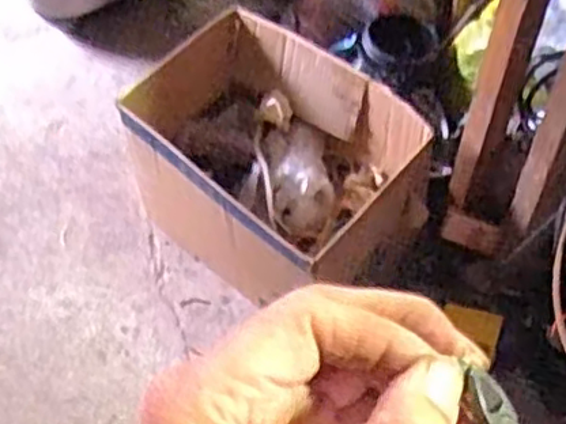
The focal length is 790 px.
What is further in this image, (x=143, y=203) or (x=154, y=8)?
(x=154, y=8)

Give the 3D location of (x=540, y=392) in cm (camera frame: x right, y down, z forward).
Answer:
(33.9, 23.7, 104.3)

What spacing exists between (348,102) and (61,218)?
0.492m

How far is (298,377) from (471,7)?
1.110 metres

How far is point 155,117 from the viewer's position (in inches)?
43.00

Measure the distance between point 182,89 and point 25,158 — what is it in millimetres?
358

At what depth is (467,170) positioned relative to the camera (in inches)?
42.99

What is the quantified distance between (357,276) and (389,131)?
0.199 meters

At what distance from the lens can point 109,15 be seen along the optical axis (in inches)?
55.95

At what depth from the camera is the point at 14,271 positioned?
1.183 m

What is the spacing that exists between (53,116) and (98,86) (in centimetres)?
9.6

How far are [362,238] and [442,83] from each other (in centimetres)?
37.0

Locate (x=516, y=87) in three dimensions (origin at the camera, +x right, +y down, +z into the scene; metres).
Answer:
(0.273, -0.146, 0.937)

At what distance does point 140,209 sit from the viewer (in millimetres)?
1240

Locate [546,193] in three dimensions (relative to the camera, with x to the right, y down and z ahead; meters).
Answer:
(0.302, -0.021, 0.915)

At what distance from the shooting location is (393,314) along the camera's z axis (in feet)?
0.757

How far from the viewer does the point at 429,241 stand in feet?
3.859

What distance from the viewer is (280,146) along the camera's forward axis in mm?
1132

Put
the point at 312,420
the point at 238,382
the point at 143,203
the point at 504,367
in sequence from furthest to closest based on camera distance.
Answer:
the point at 143,203, the point at 504,367, the point at 312,420, the point at 238,382

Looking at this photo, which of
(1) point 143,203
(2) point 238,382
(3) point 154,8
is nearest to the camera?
(2) point 238,382

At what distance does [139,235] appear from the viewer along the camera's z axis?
1214 millimetres

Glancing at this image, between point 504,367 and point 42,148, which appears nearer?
point 504,367

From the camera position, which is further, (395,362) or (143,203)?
(143,203)
